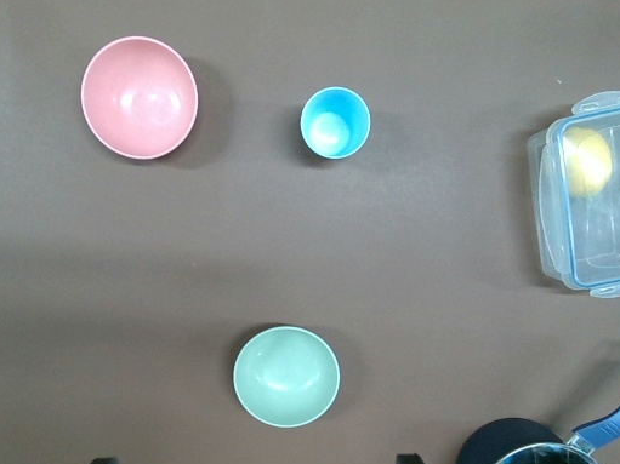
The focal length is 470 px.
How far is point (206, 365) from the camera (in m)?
0.651
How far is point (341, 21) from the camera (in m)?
0.574
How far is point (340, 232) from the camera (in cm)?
61.8
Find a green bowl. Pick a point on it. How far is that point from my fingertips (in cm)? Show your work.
Where the fingertips would meet: pixel (259, 461), depth ≈ 16.4 cm
Green bowl: pixel (285, 367), depth ≈ 64.8 cm
Forward = object depth − fingertip depth = 64.8 − 16.4 = 48.4 cm
Right of the fingertips ≈ 0.4 cm
Down from the fingertips ≈ 4.7 cm
Distance = √(forward² + right² + down²) = √(48.4² + 0.4² + 4.7²) = 48.6 cm
